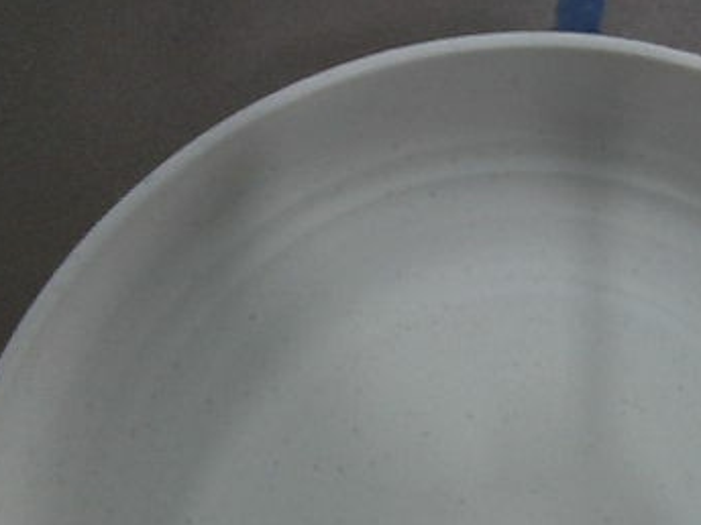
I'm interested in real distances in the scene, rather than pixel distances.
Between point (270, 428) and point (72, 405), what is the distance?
36mm

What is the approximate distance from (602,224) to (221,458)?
8.7 cm

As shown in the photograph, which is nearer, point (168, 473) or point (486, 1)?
point (168, 473)

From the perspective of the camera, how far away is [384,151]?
0.181 meters

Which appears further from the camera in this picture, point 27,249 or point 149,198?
point 27,249

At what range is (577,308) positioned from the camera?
0.186 m

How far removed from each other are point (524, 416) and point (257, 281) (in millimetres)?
58

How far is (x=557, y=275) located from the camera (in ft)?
0.612

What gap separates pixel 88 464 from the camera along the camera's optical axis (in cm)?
17.3

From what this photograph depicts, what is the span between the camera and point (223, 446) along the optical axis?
181 millimetres

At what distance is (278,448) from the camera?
18.2 centimetres

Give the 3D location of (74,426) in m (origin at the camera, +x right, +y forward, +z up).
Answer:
(-0.048, 0.171, -0.029)

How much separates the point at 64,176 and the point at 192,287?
0.040 metres

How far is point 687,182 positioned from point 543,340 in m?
0.043

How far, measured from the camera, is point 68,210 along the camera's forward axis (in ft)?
0.641

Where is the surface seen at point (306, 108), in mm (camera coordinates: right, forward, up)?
(-8, 172, 27)

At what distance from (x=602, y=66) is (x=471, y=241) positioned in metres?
0.042

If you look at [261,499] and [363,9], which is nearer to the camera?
[261,499]

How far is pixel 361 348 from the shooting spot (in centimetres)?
18.5

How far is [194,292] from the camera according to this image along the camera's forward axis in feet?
0.583

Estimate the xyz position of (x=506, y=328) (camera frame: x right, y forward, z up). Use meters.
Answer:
(0.031, 0.186, -0.013)
